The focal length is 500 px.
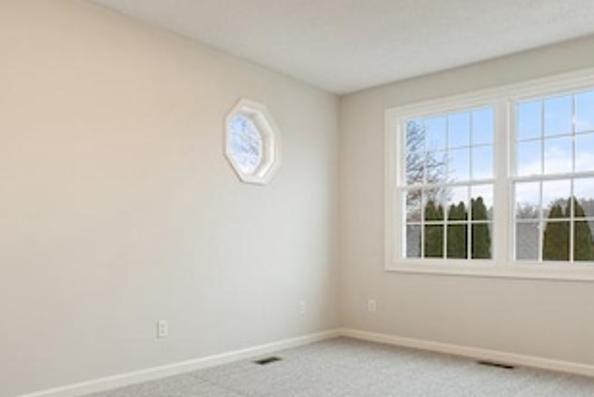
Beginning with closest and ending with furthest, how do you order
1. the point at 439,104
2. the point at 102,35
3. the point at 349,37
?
the point at 102,35, the point at 349,37, the point at 439,104

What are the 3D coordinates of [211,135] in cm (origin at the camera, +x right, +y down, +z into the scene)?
(-73, -50, 414)

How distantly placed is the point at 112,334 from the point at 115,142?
133 centimetres

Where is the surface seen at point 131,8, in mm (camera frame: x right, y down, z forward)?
(-1156, -1283, 3462)

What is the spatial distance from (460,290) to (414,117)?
1.71 meters

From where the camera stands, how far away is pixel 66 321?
2987 millimetres

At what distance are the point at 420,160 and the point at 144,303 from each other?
121 inches

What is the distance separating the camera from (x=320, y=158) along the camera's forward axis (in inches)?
210

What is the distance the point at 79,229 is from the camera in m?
3.12

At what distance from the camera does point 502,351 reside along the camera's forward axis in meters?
4.41

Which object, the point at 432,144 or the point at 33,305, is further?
the point at 432,144

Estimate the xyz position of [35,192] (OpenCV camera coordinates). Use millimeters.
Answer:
(-1624, -34, 2918)

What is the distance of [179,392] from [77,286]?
980 mm

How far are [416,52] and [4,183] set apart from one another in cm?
335

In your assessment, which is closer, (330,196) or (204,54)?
(204,54)

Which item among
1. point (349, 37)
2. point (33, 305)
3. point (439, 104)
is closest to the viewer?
point (33, 305)

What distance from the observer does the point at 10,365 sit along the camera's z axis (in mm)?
2690

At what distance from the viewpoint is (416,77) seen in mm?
5133

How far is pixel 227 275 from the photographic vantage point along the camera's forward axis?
4.14m

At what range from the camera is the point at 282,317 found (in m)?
4.66

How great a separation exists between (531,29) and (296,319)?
302 centimetres

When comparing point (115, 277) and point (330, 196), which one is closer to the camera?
point (115, 277)

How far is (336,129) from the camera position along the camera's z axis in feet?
18.3
